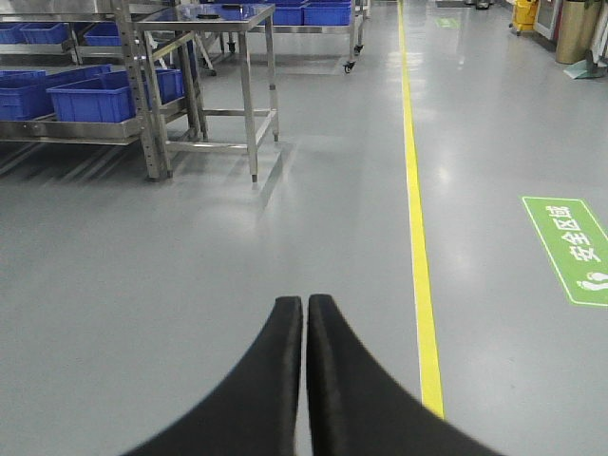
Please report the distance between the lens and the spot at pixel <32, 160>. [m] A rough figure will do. 2.77 meters
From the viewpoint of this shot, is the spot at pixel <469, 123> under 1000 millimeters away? No
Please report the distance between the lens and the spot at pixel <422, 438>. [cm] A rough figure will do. 6 centimeters
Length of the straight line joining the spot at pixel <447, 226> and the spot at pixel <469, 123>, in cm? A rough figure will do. 136 centimeters
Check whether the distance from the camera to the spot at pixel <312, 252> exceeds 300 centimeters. No
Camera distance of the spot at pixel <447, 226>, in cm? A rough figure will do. 200 centimeters
